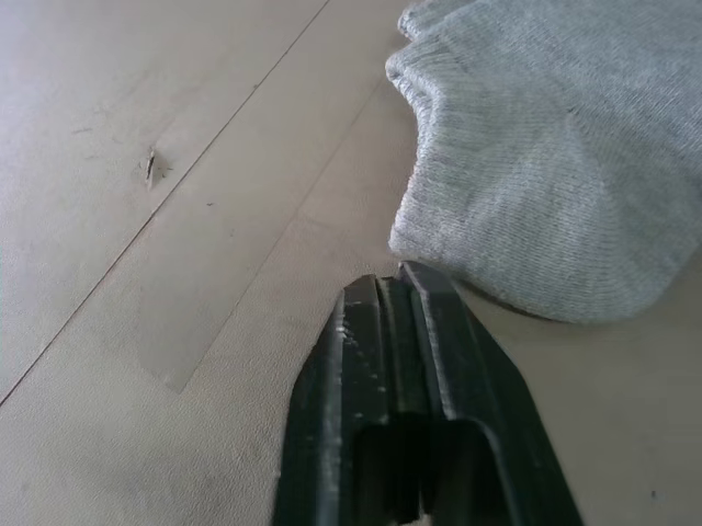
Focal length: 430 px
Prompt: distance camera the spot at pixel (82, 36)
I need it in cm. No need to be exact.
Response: I'd say 19 centimeters.

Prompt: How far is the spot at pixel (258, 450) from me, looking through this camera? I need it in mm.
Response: The depth is 89 millimeters.

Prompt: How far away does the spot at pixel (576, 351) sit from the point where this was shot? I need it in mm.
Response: About 88 millimeters from the camera.

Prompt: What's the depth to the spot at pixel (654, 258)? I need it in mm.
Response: Estimated at 92 millimeters.

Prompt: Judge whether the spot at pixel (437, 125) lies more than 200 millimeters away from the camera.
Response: No

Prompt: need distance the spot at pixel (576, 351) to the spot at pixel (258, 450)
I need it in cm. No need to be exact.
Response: About 7 centimeters.

